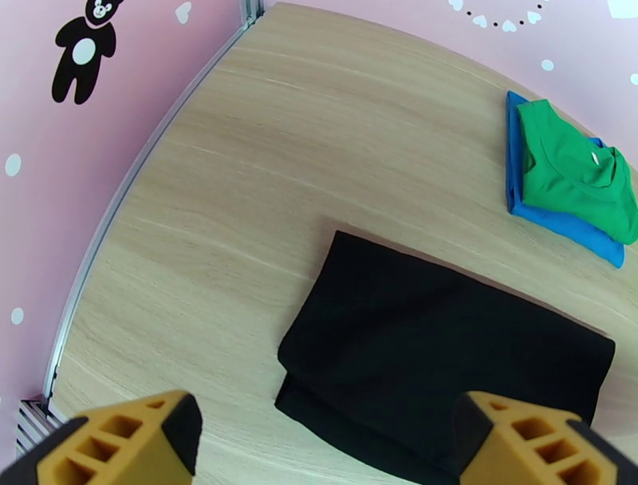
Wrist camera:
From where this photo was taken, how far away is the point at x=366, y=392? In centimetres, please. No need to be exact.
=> 28 centimetres
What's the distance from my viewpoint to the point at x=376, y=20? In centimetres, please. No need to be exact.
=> 44 centimetres
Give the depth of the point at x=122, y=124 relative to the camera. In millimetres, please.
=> 345 millimetres
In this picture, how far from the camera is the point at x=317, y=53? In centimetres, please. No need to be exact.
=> 41 centimetres
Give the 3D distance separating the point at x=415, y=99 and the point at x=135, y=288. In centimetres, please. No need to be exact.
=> 41 centimetres
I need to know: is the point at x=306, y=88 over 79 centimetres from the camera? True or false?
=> false
